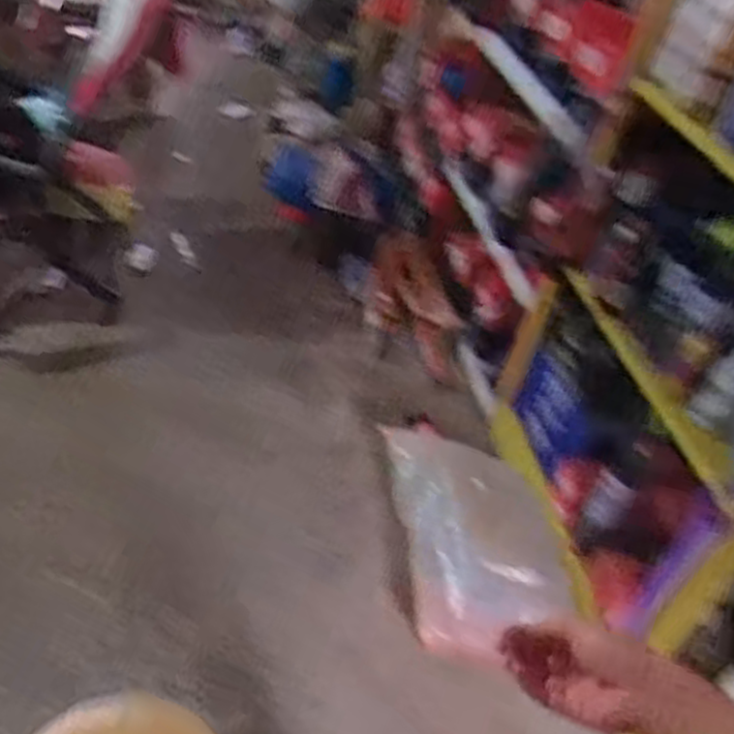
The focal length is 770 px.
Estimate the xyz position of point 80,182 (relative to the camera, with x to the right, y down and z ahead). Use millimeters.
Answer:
(-855, -549, 2265)

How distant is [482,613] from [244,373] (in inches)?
34.24

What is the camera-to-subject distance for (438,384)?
2114 millimetres

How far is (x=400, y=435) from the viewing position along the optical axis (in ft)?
6.29

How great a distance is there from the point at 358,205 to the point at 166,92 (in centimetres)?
67.9

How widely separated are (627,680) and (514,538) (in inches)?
44.13

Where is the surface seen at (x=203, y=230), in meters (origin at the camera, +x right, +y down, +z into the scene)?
(-0.531, -0.438, 2.488)

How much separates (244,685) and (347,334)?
1.06 metres

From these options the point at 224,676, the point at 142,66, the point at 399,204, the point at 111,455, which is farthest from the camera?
the point at 399,204

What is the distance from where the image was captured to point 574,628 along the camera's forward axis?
1.930 ft

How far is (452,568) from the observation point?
64.33 inches

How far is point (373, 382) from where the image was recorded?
2094 millimetres

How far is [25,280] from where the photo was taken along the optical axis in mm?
2054

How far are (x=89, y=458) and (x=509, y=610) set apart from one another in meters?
1.02

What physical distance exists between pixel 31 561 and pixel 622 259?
1.34 meters

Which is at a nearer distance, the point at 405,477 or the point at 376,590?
the point at 376,590

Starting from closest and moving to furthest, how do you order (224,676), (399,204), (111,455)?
(224,676) < (111,455) < (399,204)

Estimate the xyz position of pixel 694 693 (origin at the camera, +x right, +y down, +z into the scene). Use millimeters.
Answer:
(226, 227, 546)

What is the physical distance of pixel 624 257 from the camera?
1540 millimetres

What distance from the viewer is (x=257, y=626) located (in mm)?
1514

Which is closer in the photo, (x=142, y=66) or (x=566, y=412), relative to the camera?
(x=566, y=412)

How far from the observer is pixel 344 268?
8.816 ft

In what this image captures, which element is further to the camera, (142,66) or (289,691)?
(142,66)
